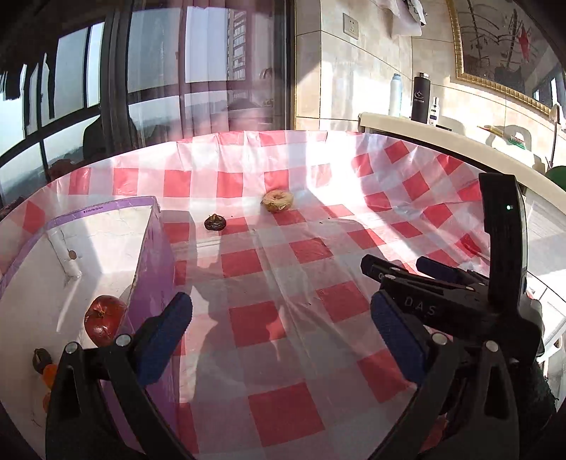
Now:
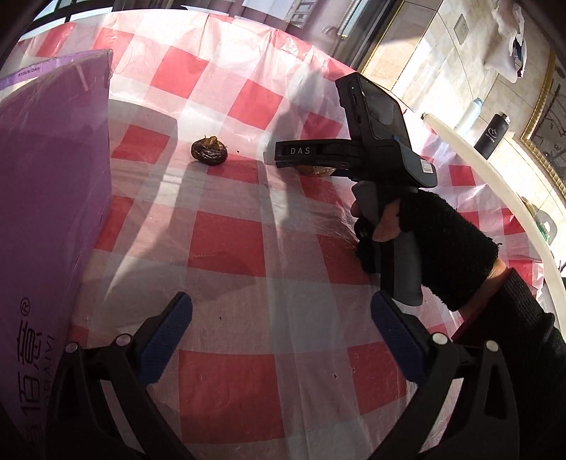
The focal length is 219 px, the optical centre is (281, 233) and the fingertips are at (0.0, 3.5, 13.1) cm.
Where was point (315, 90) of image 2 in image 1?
[259, 158]
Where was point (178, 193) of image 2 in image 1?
[207, 250]
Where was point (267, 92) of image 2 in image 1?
[233, 174]
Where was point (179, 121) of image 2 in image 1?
[191, 212]
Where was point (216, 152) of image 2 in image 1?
[219, 222]
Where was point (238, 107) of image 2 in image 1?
[220, 190]
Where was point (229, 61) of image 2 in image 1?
[202, 165]
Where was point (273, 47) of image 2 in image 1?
[222, 145]
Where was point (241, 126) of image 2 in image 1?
[227, 200]
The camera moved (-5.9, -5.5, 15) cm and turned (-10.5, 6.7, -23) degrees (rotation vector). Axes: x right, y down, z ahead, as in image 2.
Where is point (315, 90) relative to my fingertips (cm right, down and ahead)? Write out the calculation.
Same point in image 1: (259, 158)
Lens distortion: too large to triangulate
Estimated depth: about 24.8 cm
Right of the camera: about 4.5 cm
Down from the camera: about -19.3 cm
Offset = (right, down, depth) - fingertips = (4.5, -19.3, 24.8) - (0.0, 3.5, 13.1) = (4.5, -22.8, 11.7) cm
Would closing now pinch that exact spot? no
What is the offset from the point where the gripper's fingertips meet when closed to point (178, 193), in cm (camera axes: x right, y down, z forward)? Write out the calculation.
Same point in image 1: (207, 250)
Lens distortion: too large to triangulate
Estimated depth: about 17.5 cm
Right of the camera: about -9.1 cm
Down from the camera: about -3.5 cm
Offset = (right, down, depth) - fingertips = (-9.1, -3.5, 17.5) - (0.0, 3.5, 13.1) = (-9.1, -7.0, 4.4) cm
Would closing now pinch that exact spot? no
